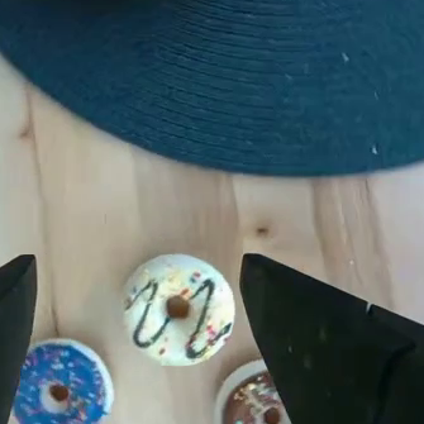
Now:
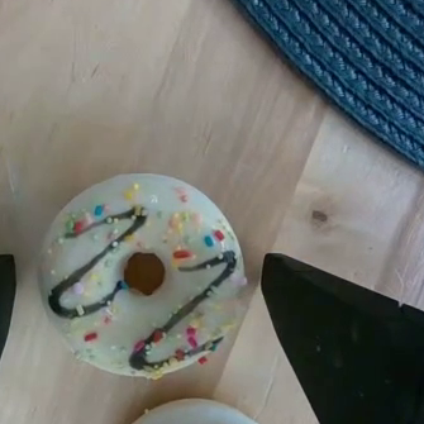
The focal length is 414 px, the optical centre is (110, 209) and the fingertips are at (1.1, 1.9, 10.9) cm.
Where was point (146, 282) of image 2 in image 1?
[180, 311]
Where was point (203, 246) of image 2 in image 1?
[191, 283]
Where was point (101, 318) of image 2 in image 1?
[163, 339]
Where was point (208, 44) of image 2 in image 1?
[154, 175]
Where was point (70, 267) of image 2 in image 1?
[135, 322]
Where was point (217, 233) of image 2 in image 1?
[195, 274]
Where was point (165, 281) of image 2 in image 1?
[188, 307]
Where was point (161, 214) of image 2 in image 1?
[163, 278]
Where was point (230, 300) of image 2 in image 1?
[221, 303]
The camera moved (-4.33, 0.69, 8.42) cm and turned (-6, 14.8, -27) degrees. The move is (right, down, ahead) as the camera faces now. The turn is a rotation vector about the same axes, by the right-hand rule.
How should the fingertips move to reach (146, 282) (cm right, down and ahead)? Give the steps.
Same point in image 1: (180, 311)
Lens distortion: small
Corrected for the turn = (180, 311) rotated by (6, -14.8, 27) degrees = (33, 263)
Disparity in x = 33 - 146 = -113 px
Pixels from centre = 33 - 110 = -77 px
Depth = (focal length * move right - pixels from centre * move ahead) / disparity = (414 * (-4.33) - (-77) * 8.42) / (-113) = (-1792.62 - (-648.34)) / (-113) = -1144.28 / (-113) = 10.1 cm
Right of the camera = (x - centre x) * depth / focal length = (146 - 110) * 10.1 / 414 = 0.9 cm
Down from the camera = (y - centre y) * depth / focal length = (282 - 209) * 10.1 / 414 = 1.8 cm
From the fingertips = (right, down, depth) - fingertips = (0.9, 1.8, 10.1) - (1.1, 1.9, 10.9) = (-0.2, -0.1, -0.8) cm
Between the fingers? yes
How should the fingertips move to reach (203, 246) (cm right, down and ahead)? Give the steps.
Same point in image 1: (191, 283)
Lens distortion: small
Corrected for the turn = (191, 283) rotated by (6, -14.8, 27) degrees = (55, 243)
Disparity in x = 55 - 203 = -148 px
Pixels from centre = 55 - 110 = -55 px
Depth = (focal length * move right - pixels from centre * move ahead) / disparity = (414 * (-4.33) - (-55) * 8.42) / (-148) = (-1792.62 - (-463.1)) / (-148) = -1329.52 / (-148) = 9.0 cm
Right of the camera = (x - centre x) * depth / focal length = (203 - 110) * 9.0 / 414 = 2.0 cm
Down from the camera = (y - centre y) * depth / focal length = (246 - 209) * 9.0 / 414 = 0.8 cm
From the fingertips = (right, down, depth) - fingertips = (2.0, 0.8, 9.0) - (1.1, 1.9, 10.9) = (0.9, -1.1, -1.9) cm
Between the fingers? maybe
